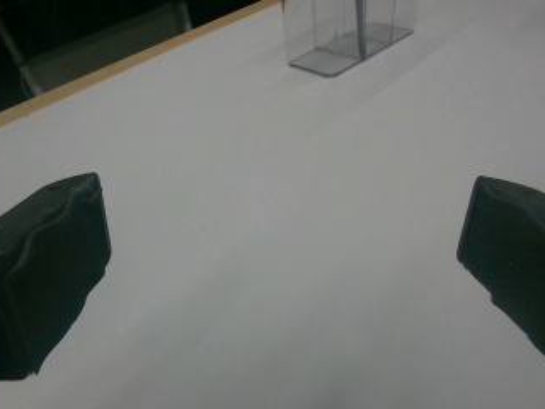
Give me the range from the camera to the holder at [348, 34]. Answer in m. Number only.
0.316
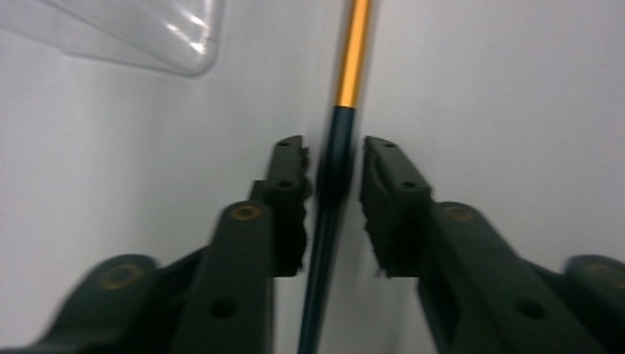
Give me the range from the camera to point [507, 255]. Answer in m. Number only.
0.060
